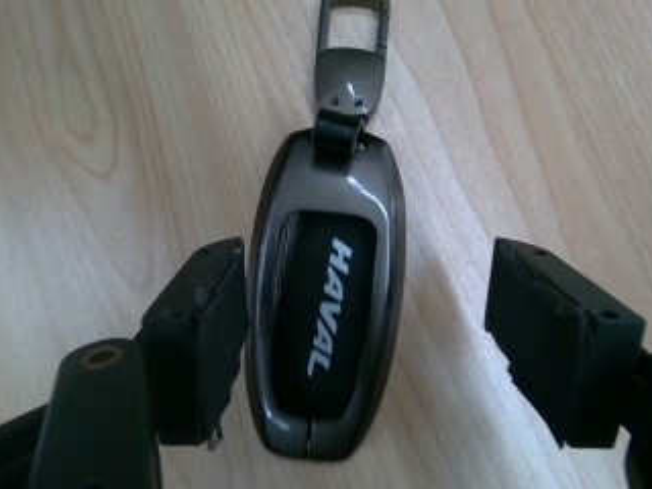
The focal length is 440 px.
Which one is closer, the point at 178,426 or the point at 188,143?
the point at 178,426

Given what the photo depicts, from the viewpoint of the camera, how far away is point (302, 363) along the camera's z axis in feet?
0.383

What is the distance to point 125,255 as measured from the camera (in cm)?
13.4

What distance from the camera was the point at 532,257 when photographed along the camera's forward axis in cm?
8.8

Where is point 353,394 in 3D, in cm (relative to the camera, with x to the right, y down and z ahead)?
(0.7, 3.9, 11.4)

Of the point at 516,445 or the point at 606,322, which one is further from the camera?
the point at 516,445

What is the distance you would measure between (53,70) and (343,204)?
104 mm

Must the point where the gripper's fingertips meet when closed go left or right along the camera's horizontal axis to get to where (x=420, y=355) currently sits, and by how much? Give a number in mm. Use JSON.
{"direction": "right", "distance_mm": 18}

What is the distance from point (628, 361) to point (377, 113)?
0.311 feet

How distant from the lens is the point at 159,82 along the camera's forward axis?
0.138 metres

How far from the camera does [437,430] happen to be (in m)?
0.127

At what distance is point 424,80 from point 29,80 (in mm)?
124

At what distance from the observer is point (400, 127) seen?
0.442 ft

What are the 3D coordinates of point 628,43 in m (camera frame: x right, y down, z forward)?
(0.093, -0.062, 0.135)

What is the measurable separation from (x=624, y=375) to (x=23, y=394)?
0.152 meters

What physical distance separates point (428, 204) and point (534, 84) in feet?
0.164

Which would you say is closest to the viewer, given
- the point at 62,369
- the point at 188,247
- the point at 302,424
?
the point at 62,369

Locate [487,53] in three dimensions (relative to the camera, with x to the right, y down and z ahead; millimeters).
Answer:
(50, -59, 136)

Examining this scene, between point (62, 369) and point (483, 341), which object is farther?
point (483, 341)

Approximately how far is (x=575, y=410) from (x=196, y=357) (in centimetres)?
6.1

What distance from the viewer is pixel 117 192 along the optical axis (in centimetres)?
13.5

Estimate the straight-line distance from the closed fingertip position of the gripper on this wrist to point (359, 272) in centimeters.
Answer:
0.5

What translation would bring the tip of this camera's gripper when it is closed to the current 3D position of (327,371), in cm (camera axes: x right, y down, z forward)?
(-0.9, 2.5, 0.4)

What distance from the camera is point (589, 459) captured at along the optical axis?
0.125 meters

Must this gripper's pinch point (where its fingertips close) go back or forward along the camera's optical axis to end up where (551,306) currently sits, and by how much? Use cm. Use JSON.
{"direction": "back", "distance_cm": 3.7}

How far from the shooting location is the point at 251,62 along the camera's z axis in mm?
138

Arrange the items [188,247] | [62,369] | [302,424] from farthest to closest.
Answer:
[188,247]
[302,424]
[62,369]
